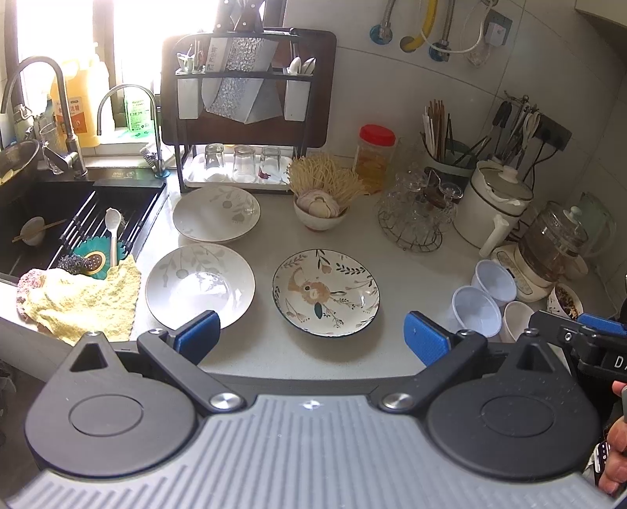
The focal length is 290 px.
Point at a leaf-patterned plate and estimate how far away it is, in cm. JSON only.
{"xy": [325, 292], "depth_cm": 50.9}
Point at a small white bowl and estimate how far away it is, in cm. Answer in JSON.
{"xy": [490, 278], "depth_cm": 58.7}
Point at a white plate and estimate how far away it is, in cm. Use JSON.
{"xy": [196, 278], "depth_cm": 48.8}
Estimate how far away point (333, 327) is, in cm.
46.1
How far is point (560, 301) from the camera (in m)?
0.56
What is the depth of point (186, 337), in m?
0.10
